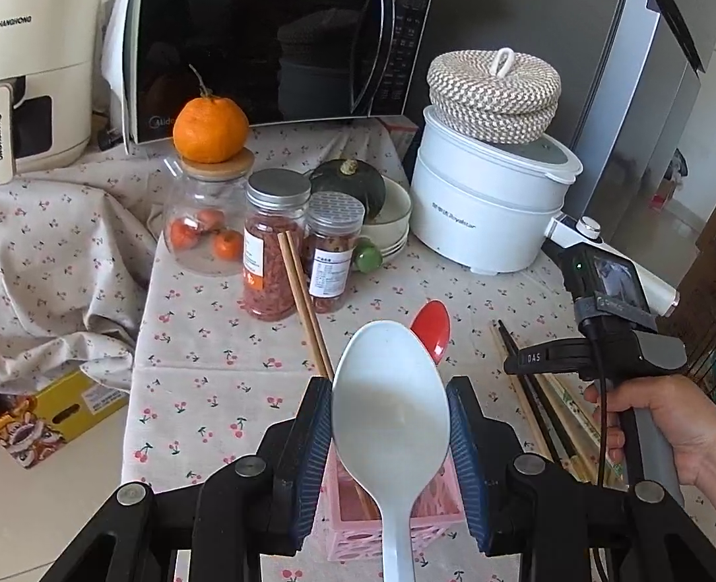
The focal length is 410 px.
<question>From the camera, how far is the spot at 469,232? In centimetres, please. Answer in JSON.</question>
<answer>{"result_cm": 51.0}</answer>
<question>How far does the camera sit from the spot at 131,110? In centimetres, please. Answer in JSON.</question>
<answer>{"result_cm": 40.3}</answer>
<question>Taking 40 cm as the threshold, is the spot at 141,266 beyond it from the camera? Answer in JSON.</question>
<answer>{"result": true}</answer>
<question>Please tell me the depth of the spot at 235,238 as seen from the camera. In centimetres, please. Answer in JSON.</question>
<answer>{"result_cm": 46.1}</answer>
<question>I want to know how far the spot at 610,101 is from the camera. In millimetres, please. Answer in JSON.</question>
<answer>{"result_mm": 520}</answer>
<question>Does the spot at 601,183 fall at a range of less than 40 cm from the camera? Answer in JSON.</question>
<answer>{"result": false}</answer>
